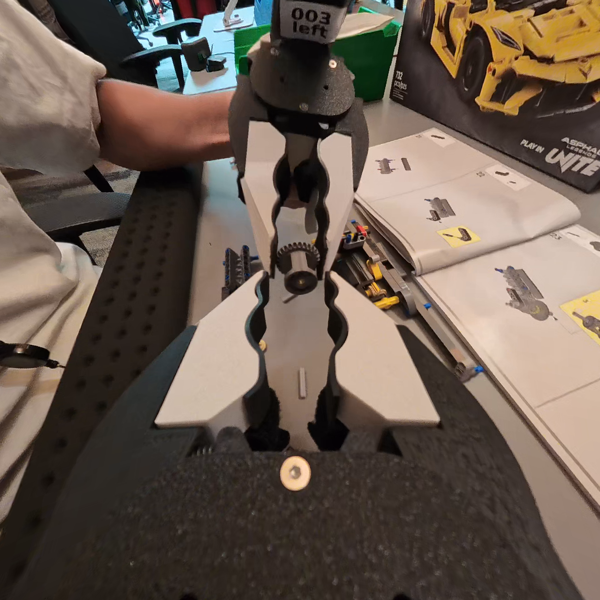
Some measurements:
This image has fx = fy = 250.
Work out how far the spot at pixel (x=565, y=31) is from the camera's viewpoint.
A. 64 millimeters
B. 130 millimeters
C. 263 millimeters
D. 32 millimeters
C
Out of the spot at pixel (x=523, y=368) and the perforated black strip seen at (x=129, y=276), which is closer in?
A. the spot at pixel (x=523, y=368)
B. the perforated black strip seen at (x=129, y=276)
A
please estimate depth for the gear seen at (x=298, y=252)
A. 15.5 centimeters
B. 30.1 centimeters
A
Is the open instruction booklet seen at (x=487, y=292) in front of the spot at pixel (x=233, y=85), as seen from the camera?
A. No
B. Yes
B
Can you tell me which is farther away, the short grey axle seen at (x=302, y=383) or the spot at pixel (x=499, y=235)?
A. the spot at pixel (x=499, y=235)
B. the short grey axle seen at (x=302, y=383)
A
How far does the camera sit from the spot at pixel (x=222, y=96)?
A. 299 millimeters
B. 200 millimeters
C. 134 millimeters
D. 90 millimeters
A
